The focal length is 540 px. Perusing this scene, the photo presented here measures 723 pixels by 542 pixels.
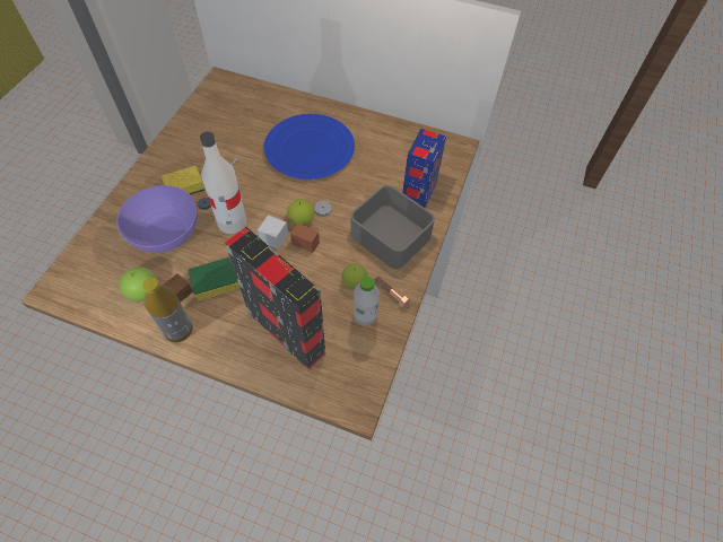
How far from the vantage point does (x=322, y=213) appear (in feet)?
4.639

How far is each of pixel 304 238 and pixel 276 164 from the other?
0.293 m

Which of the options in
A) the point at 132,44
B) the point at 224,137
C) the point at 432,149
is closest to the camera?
the point at 432,149

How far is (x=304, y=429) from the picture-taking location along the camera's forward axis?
6.756ft

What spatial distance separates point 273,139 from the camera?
1549 millimetres

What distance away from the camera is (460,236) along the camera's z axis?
8.395ft

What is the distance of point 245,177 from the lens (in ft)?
4.880

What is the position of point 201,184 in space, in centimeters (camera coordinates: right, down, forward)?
(-42.7, -23.1, 143.8)

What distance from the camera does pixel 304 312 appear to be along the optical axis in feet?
3.206

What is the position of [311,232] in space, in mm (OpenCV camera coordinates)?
(-125, -97, 1335)

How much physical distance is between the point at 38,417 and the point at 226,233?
1295 millimetres

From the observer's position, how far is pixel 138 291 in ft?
4.010

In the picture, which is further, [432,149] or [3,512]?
[3,512]

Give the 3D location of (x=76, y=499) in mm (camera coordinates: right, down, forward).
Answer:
(-1012, 812, 1910)

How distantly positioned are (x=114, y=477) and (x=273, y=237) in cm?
124.4

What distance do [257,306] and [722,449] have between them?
193.1cm

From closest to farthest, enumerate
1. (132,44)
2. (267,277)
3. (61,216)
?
(267,277) < (132,44) < (61,216)

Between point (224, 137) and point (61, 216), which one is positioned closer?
point (224, 137)

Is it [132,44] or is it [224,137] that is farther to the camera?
[132,44]

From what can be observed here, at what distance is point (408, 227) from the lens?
1.406 m

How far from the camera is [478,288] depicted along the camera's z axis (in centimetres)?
240.9

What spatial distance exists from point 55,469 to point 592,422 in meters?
2.023

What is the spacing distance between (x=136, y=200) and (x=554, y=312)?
1.763 meters
